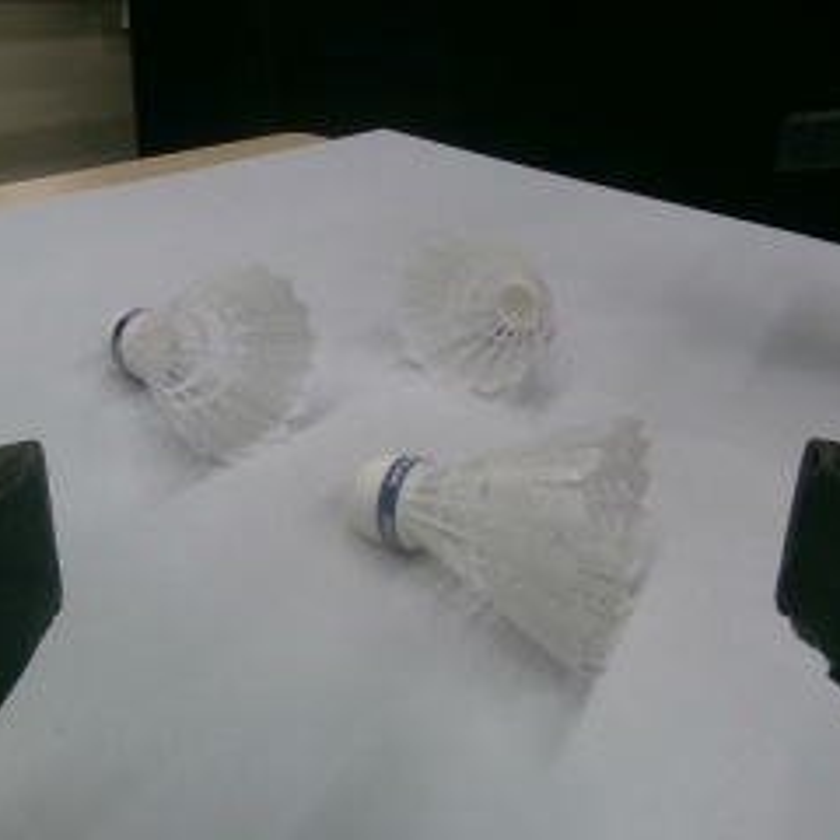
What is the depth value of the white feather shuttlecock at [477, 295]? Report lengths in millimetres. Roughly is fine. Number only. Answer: 326
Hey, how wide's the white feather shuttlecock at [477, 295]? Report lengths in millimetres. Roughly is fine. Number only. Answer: 66
